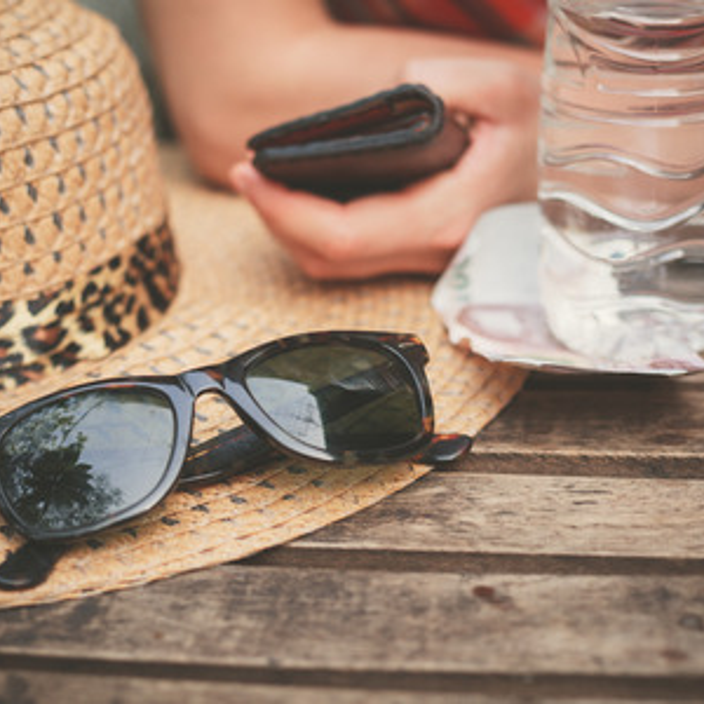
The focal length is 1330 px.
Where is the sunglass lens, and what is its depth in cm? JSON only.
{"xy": [85, 458], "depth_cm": 41.3}
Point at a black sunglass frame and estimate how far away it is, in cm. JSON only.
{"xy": [184, 416], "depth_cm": 42.0}
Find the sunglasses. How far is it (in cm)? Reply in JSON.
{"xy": [156, 416], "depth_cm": 42.2}
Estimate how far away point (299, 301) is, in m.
0.54
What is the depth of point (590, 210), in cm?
49.6
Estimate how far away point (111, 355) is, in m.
0.50
